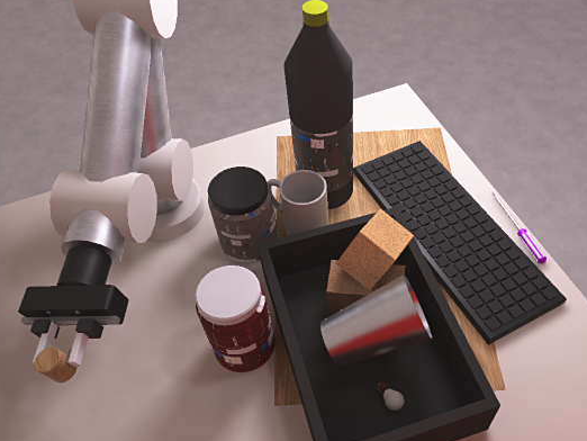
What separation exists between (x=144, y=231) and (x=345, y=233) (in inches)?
10.21

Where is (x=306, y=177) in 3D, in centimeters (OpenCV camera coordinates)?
(1.9, -6.1, 82.3)

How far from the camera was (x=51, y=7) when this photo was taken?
260.3cm

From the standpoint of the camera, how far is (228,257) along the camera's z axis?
0.839 meters

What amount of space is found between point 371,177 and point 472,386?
0.383 m

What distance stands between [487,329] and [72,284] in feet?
1.645

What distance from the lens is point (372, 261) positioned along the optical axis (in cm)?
68.0

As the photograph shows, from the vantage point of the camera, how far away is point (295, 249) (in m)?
0.773

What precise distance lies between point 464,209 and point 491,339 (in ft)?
0.706

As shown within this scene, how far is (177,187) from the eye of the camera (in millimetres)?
811

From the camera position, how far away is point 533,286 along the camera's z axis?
0.749 m

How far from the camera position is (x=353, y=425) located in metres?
0.667

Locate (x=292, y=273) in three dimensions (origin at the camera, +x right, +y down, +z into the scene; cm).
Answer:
(0.0, 7.6, 81.4)

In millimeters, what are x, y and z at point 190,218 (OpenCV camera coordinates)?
(-151, -2, 866)

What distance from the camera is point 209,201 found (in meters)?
0.780

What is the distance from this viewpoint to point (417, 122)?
100.1 centimetres
